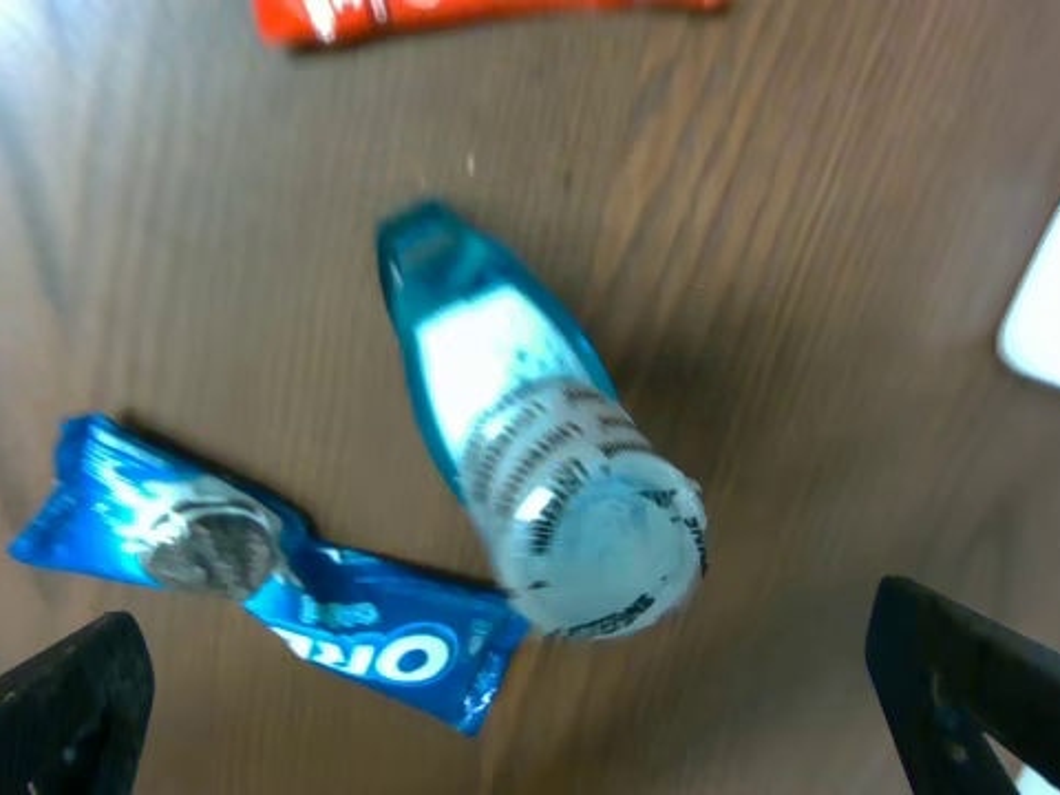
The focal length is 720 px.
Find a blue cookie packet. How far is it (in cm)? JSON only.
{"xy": [155, 522], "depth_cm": 23.6}
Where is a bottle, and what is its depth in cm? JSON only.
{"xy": [584, 506], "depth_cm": 9.9}
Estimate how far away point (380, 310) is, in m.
0.257
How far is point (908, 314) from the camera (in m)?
0.301
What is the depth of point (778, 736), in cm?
37.3
